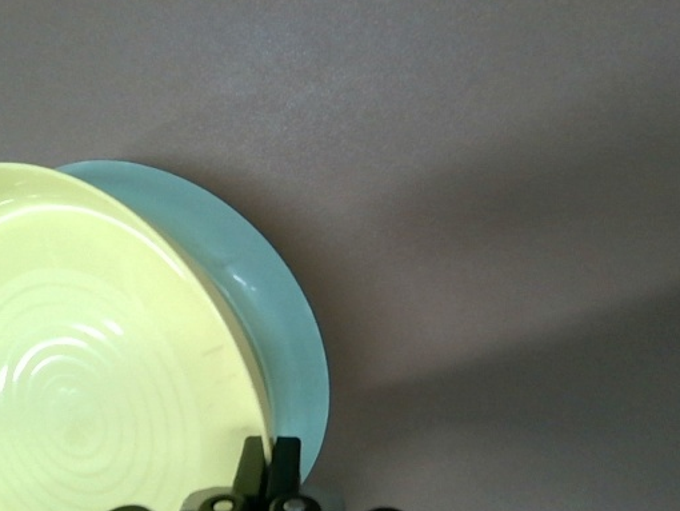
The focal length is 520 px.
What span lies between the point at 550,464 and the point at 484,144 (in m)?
0.118

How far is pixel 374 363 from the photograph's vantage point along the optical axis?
0.194 meters

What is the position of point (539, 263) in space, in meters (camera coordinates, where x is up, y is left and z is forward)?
(-0.003, -0.066, 0.174)

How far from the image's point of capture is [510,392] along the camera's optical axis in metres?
0.186

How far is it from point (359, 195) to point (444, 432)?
0.095m

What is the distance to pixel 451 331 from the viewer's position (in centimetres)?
18.5

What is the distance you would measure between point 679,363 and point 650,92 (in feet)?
0.285

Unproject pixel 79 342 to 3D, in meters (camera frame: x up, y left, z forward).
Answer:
(-0.030, 0.090, 0.171)

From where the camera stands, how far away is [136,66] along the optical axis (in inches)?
7.44

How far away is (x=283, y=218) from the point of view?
0.189 meters

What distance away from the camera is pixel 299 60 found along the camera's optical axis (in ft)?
0.579

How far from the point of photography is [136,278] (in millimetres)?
162

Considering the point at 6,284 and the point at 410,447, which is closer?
the point at 6,284

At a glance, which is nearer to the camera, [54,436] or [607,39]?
[607,39]

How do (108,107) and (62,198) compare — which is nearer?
(62,198)

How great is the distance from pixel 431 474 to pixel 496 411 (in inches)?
1.48

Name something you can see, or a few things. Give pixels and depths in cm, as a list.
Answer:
- green plate (274, 295): 18.2 cm
- yellow plate (55, 375): 17.6 cm

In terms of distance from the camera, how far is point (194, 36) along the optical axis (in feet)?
0.598
